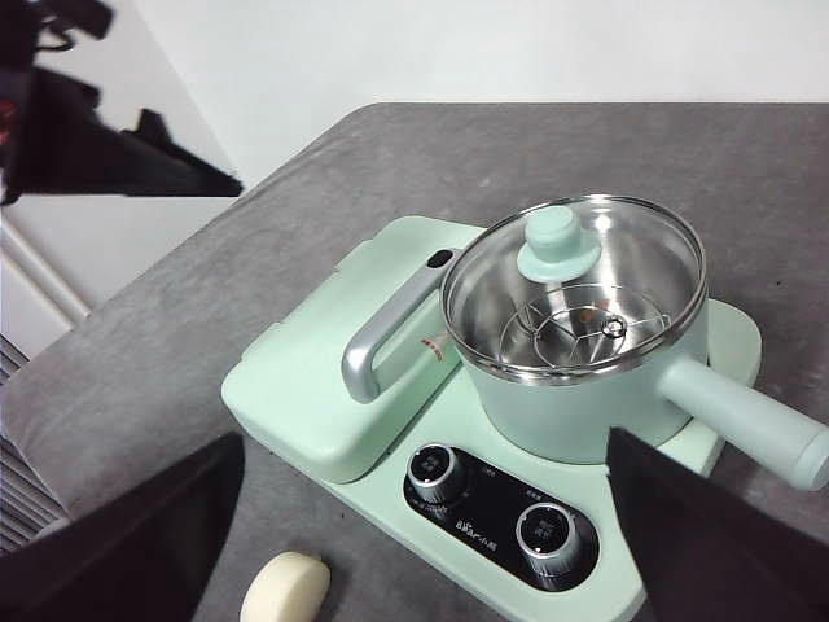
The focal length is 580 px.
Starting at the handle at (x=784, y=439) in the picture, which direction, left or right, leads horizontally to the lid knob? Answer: Left.
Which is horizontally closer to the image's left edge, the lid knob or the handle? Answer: The lid knob.
